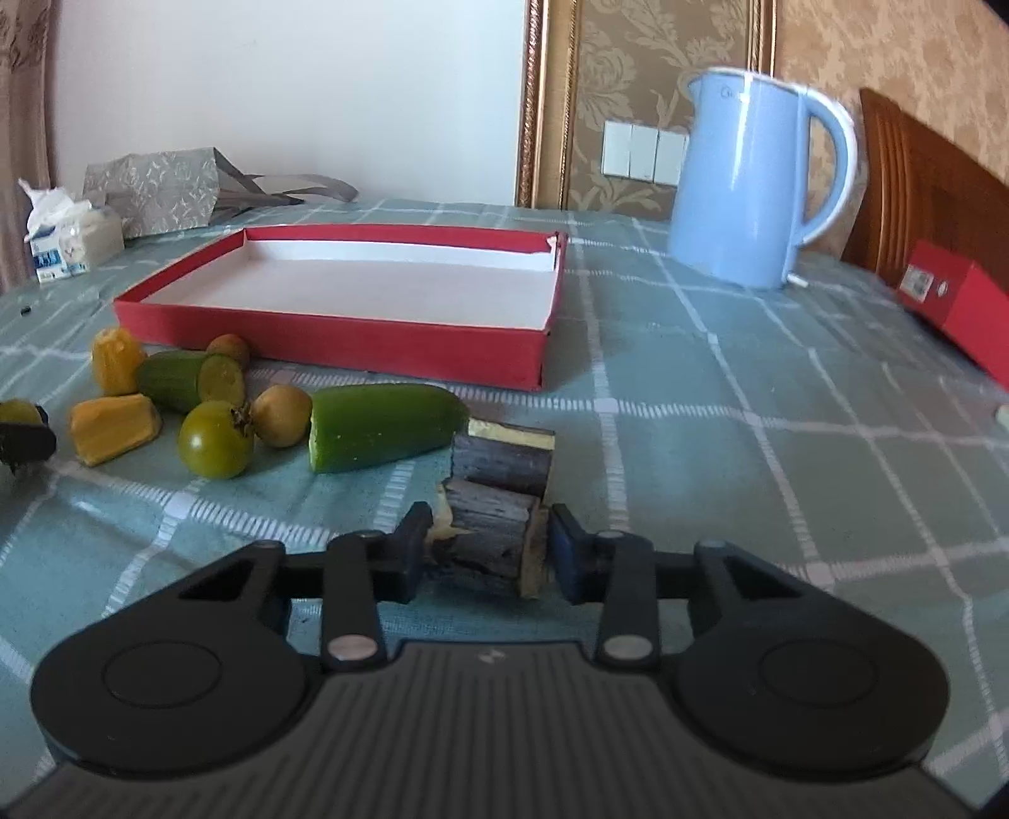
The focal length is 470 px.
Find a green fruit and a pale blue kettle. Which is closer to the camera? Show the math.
Green fruit: at (369, 424), depth ~ 18.2 cm
Pale blue kettle: at (737, 225), depth ~ 41.0 cm
Compare the depths: 18.2 < 41.0
Closer: green fruit
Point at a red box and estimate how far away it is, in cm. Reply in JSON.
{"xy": [404, 300], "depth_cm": 33.3}
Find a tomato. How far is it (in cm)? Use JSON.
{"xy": [215, 436], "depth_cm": 16.6}
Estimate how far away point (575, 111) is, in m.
0.620
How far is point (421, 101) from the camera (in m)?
0.703
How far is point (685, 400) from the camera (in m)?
0.248
